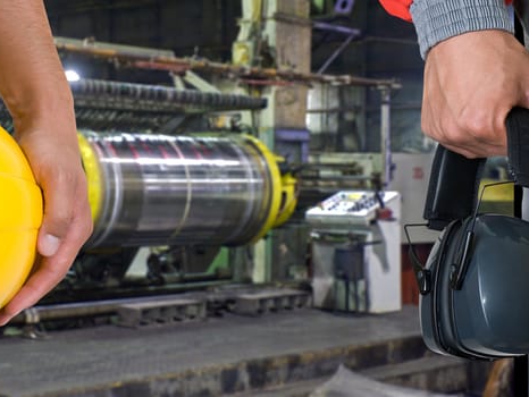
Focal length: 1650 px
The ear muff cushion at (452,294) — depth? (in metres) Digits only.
1.34
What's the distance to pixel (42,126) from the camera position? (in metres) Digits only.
1.32
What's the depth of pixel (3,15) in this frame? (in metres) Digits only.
1.33
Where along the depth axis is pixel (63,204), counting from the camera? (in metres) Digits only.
1.29
